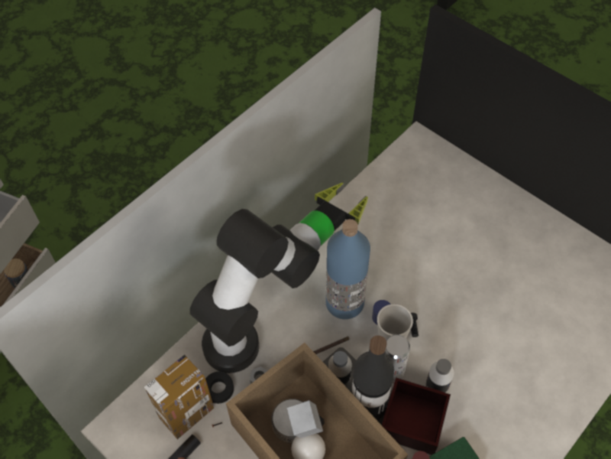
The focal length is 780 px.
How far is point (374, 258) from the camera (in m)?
1.825
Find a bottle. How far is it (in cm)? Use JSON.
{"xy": [373, 378], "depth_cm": 143.7}
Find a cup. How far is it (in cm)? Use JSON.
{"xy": [394, 320], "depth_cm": 167.8}
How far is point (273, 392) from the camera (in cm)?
161.5
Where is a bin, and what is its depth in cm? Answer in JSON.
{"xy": [415, 415], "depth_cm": 160.9}
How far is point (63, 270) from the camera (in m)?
1.513
